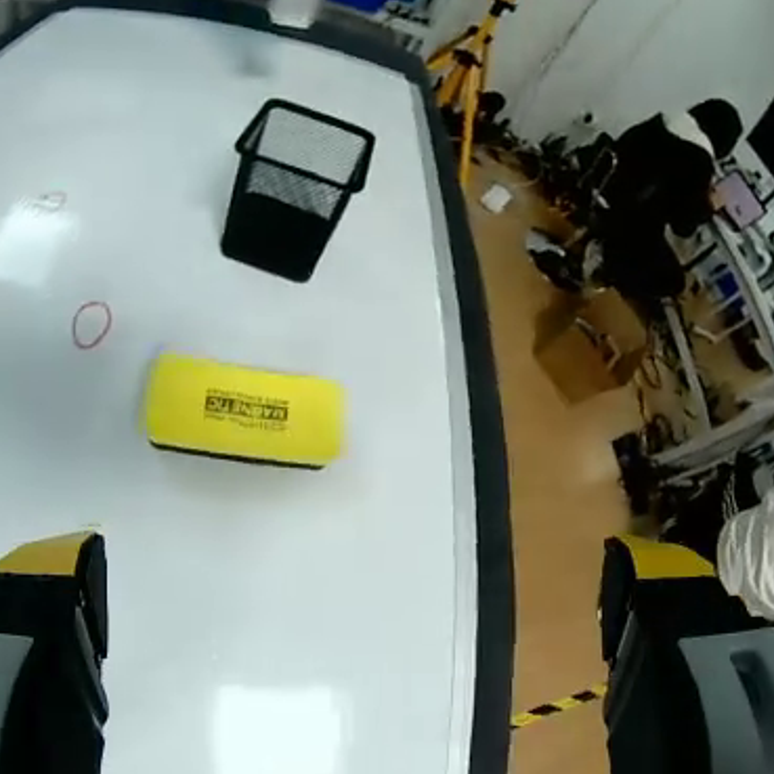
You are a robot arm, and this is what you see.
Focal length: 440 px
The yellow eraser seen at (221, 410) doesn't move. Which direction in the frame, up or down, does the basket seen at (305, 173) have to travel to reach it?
down

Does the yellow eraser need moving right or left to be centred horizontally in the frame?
right

